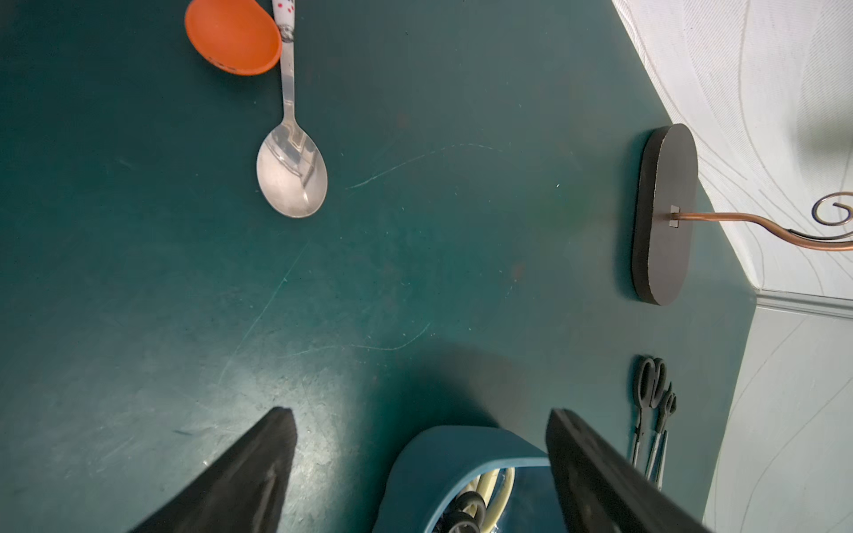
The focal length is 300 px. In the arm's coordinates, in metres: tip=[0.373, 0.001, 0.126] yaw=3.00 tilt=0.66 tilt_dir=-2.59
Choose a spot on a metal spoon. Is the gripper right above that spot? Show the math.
Metal spoon: at (291, 167)
Going straight down, the gripper lands at: (332, 332)
Offset right in the image ~ -0.024 m
Offset up in the image ~ 0.092 m
Image right, in the arm's axes = (cos(yaw), sin(yaw)) = (cos(3.00), sin(3.00)) = (-0.990, 0.141)
Image up, in the arm's axes = (-sin(yaw), cos(yaw)) = (-0.141, -0.990)
Move = offset right * image right + offset up * image up = -0.024 * (-0.990, 0.141) + 0.092 * (-0.141, -0.990) = (0.011, -0.094) m
Target = tip + move = (0.373, 0.001) + (0.011, -0.094) = (0.384, -0.093) m
Length of the move = sqrt(0.011**2 + (-0.094)**2) = 0.095 m
Lined up (within 0.02 m)? 0.095 >= 0.02, so no
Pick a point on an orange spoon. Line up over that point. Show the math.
Orange spoon: at (232, 32)
Going straight down, the gripper lands at: (332, 332)
Offset right in the image ~ -0.049 m
Offset up in the image ~ 0.153 m
Image right, in the arm's axes = (cos(yaw), sin(yaw)) = (cos(3.00), sin(3.00)) = (-0.990, 0.141)
Image up, in the arm's axes = (-sin(yaw), cos(yaw)) = (-0.141, -0.990)
Move = offset right * image right + offset up * image up = -0.049 * (-0.990, 0.141) + 0.153 * (-0.141, -0.990) = (0.027, -0.158) m
Target = tip + move = (0.373, 0.001) + (0.027, -0.158) = (0.400, -0.157) m
Length of the move = sqrt(0.027**2 + (-0.158)**2) = 0.160 m
Lined up before moving (within 0.02 m)? 0.160 >= 0.02, so no
